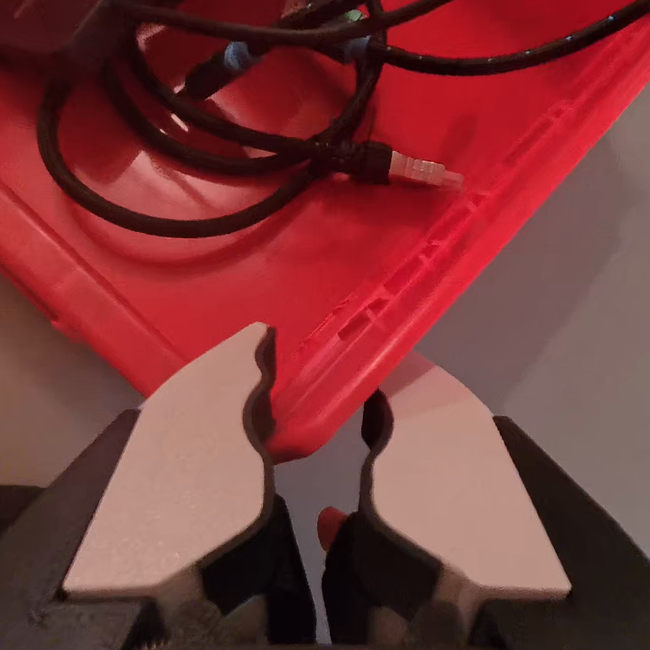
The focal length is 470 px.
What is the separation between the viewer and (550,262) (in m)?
0.240

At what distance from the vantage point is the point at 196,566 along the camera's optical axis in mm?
62

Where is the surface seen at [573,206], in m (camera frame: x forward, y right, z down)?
(0.252, 0.131, -0.059)

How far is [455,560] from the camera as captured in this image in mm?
64

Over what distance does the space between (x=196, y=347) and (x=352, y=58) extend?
141mm

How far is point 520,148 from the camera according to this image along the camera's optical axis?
179 millimetres

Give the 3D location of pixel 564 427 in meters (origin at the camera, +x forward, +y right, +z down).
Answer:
(0.218, 0.114, 0.051)

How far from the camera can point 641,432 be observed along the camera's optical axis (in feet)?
0.749

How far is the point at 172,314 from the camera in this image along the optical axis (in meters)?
0.184

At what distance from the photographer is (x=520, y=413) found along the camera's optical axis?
0.214 metres

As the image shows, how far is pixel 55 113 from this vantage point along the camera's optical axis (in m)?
0.183

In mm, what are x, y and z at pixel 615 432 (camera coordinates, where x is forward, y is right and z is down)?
(225, 142, 54)

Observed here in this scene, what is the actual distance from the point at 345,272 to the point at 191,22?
0.335 feet

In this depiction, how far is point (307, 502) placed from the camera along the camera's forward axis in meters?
0.180
